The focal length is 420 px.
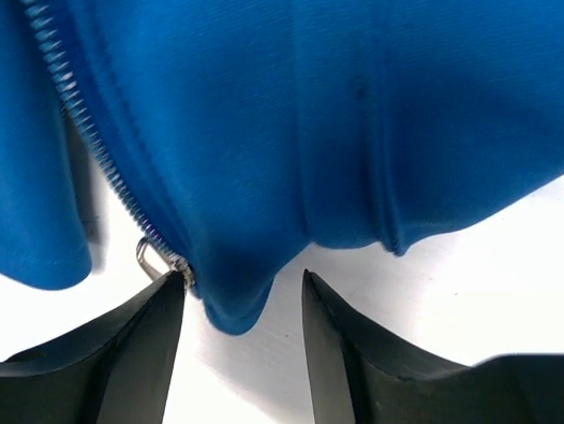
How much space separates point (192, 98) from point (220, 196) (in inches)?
0.99

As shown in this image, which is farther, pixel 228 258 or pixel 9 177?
pixel 9 177

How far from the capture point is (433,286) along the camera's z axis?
0.154m

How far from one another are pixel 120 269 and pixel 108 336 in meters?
0.101

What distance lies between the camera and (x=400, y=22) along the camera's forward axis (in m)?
0.093

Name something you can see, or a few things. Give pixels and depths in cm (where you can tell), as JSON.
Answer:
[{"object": "silvery pull ring", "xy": [147, 254]}, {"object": "zipper", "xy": [78, 112], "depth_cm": 11.1}]

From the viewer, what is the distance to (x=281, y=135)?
0.100m

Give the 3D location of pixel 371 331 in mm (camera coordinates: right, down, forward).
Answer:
(19, 26, 93)

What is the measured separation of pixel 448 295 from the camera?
6.08 inches

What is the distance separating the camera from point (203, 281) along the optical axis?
0.448ft

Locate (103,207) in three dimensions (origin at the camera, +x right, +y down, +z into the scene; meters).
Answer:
(-0.074, -0.002, 0.171)

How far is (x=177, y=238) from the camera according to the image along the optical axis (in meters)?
0.131

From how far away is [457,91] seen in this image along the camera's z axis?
0.098 meters

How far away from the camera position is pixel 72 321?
198 mm

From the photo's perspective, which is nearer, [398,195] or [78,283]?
[398,195]

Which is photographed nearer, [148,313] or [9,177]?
[148,313]

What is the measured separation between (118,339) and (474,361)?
135 millimetres

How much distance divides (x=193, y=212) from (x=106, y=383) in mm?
54
